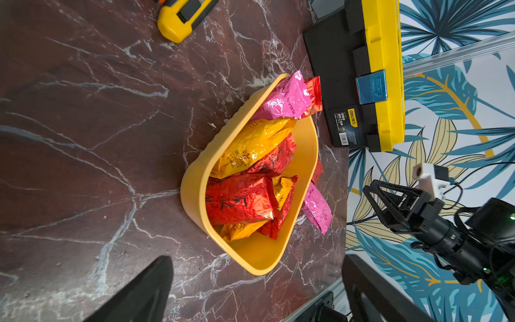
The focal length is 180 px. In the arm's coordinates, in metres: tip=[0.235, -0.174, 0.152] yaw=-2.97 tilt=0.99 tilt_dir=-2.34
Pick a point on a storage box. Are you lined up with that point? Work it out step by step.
Storage box: at (192, 194)
Where the gripper would land if it went straight down: (150, 217)
Gap right in the picture ≈ 0.018 m
Gap up in the picture ≈ 0.023 m
Picture right, in the arm's axes = (cos(yaw), sin(yaw)) = (cos(-2.97), sin(-2.97)) = (-0.985, -0.171)
Picture up, in the arm's axes = (-sin(yaw), cos(yaw)) = (0.171, -0.985)
Move = gap right * picture right + gap up * picture up = 0.018 * (-0.985, -0.171) + 0.023 * (0.171, -0.985) = (-0.014, -0.026) m
New position = tip + move = (0.235, -0.174) + (-0.014, -0.026) = (0.221, -0.200) m
Distance to move = sqrt((-0.014)^2 + (-0.026)^2) = 0.030 m
Lined up (within 0.02 m)? 0.030 >= 0.02, so no
